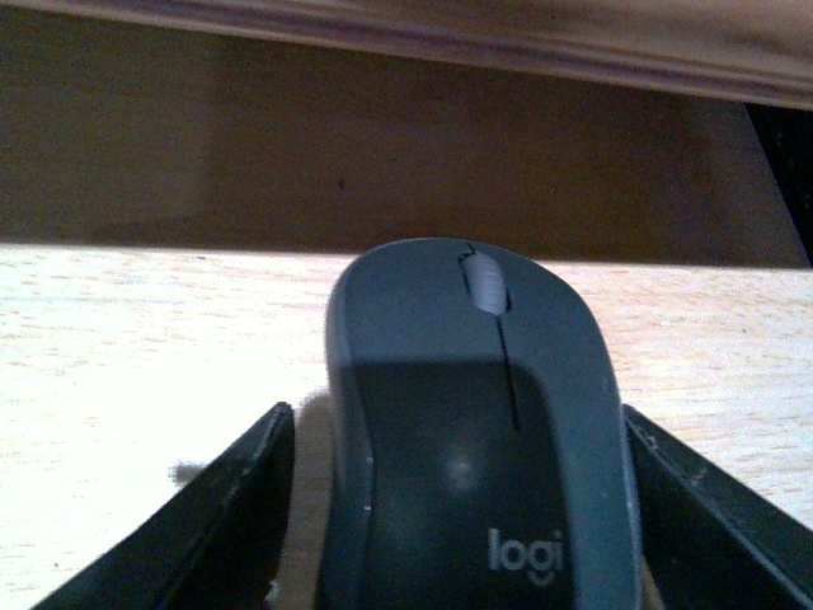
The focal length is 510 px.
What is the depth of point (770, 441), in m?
0.126
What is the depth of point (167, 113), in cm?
12.8
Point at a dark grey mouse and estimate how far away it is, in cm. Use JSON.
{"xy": [477, 433], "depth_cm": 8.1}
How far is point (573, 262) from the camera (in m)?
0.135
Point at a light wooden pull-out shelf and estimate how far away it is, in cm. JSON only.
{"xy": [128, 345], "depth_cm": 10.7}
